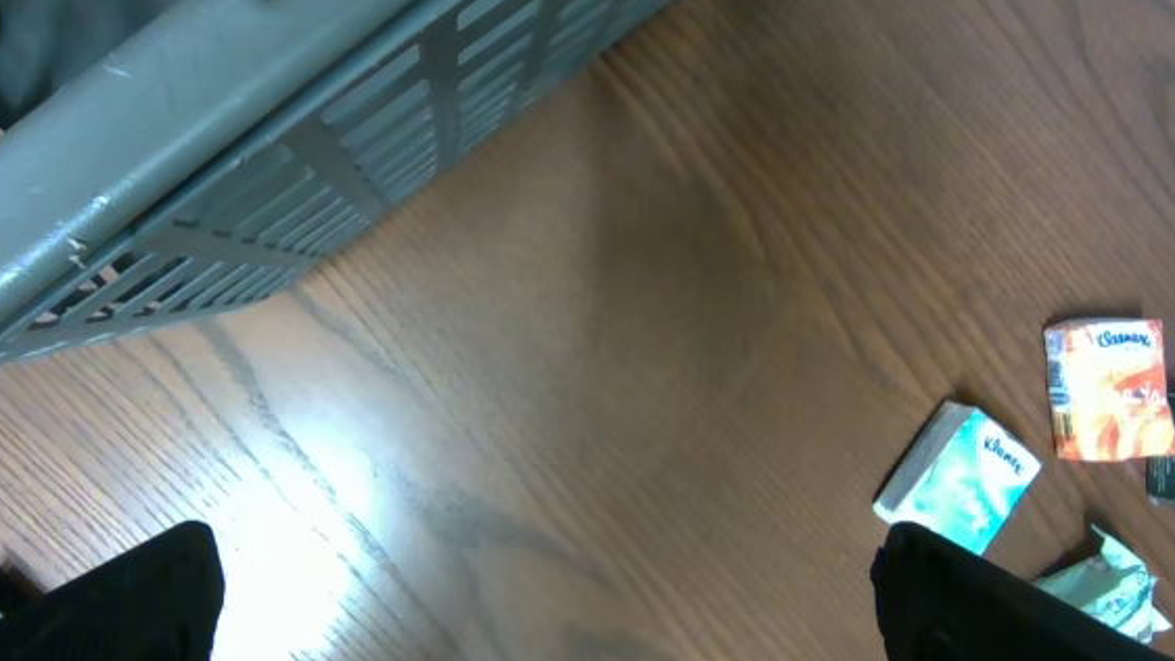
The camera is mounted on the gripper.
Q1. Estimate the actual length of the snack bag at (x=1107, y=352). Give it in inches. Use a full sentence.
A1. The span of the snack bag at (x=1107, y=352) along its longest direction is 2.9 in.

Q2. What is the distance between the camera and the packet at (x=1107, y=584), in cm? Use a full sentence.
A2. The estimated depth of the packet at (x=1107, y=584) from the camera is 35.6 cm.

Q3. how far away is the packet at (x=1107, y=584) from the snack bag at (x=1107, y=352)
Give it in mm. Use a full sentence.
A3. A string stretched from the snack bag at (x=1107, y=352) to the packet at (x=1107, y=584) would measure 123 mm.

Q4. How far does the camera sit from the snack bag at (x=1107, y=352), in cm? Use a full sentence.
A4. Relative to the camera, the snack bag at (x=1107, y=352) sits at a depth of 35.3 cm.

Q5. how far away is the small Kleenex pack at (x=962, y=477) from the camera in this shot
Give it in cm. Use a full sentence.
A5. Seen from the camera, the small Kleenex pack at (x=962, y=477) lies at a depth of 34.6 cm.

